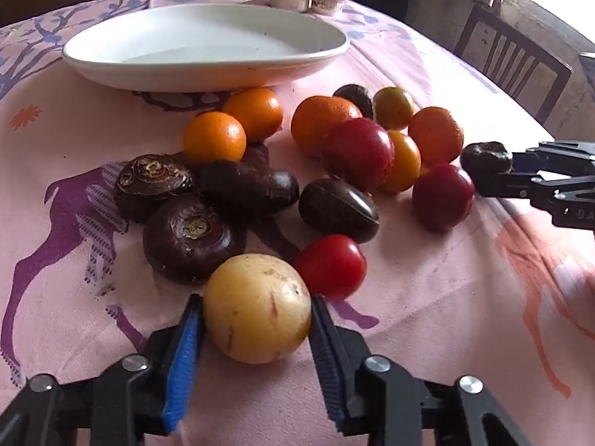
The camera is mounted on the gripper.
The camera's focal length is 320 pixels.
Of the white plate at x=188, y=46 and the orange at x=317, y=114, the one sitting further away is the white plate.
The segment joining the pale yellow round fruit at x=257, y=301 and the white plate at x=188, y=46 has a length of 11.0 inches.
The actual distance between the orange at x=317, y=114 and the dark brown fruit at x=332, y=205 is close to 2.7 inches.
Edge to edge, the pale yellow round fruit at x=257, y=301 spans 1.5 inches.
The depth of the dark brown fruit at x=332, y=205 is 5.5 inches.
